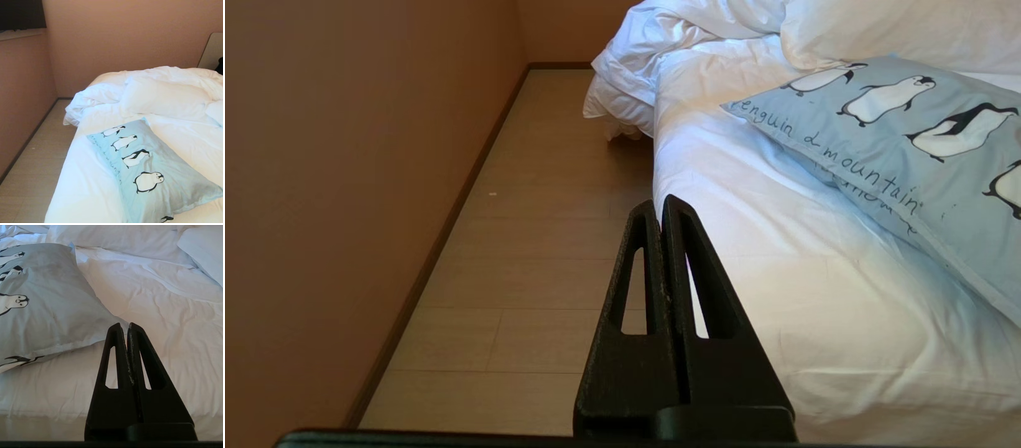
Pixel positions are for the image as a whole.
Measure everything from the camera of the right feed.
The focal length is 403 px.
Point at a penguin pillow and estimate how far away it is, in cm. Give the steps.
Location: (897, 125)
Endpoints: (870, 217), (971, 78)
Apparent size = sqrt((971 - 870)^2 + (217 - 78)^2) = 172 px
Real size ≈ 23.5 cm
Depth = focal length * real size / apparent size = 403 * 23.5 / 172 = 55.1 cm
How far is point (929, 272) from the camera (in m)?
0.512
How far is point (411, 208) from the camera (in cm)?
122.9
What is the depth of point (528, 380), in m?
1.047
